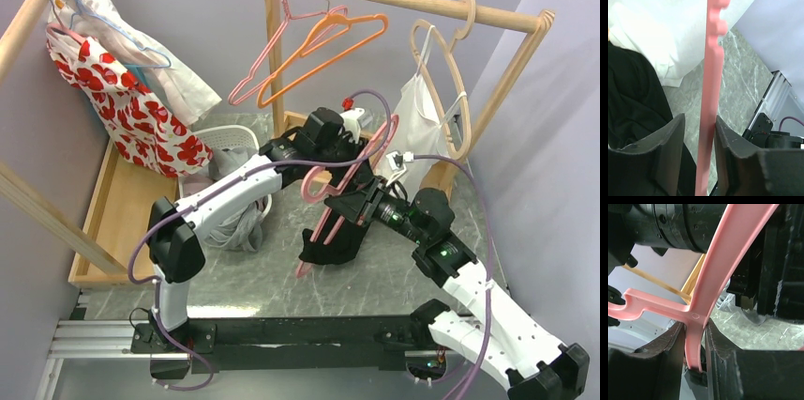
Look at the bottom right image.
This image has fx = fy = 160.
[request] Which is the closer of the two, point column 629, row 258 or point column 673, row 254?
[reply] point column 629, row 258
[request] Tell me how far into the scene point column 707, row 224 sits, measured from the camera. In mm, please. Spell it out.
[reply] ninety-five millimetres
[request] Find the depth of point column 729, row 247. In mm, please. Spell it out.
[reply] eighty-two millimetres
[request] Tell me the distance from the viewpoint to point column 728, row 231. In mm, please. Spell it out.
[reply] seventy-six millimetres
[request] Tell me the distance from the viewpoint to point column 658, row 262. In mm, please. Spell it out.
[reply] seven hundred thirty-seven millimetres
[request] What's the depth to point column 755, row 316 (mm)? Spell it out.
[reply] four hundred forty-two millimetres
[request] Give me the direct distance from point column 658, row 262 to point column 729, row 247. In mm, please. Spell it out.
[reply] seven hundred thirteen millimetres
